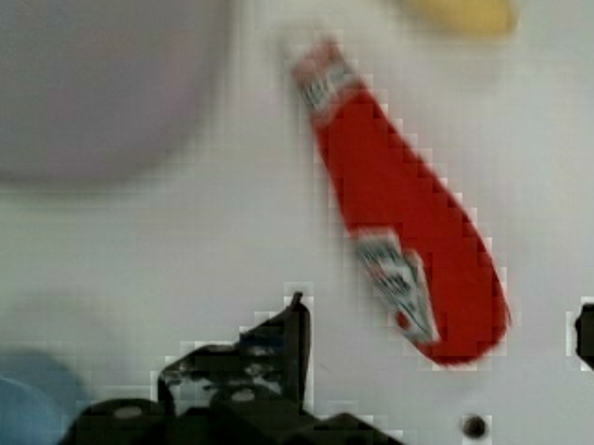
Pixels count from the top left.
### Camera distance of the spot at (208, 130) in millimeters?
~370 millimetres

### distance from camera to the spot at (294, 69) in millimeters?
~369 millimetres

### Could you tell me how far apart the spot at (208, 130) and the spot at (331, 364) really are in millimeters?
~168 millimetres

### What's the distance to the spot at (522, 247) from the camera position in millimeters?
~354 millimetres

### Looking at this photo, what's the depth of the spot at (394, 156) in millimeters?
~344 millimetres

### If I'm looking through this camera, how far away is the spot at (390, 388) in millimeters?
~358 millimetres

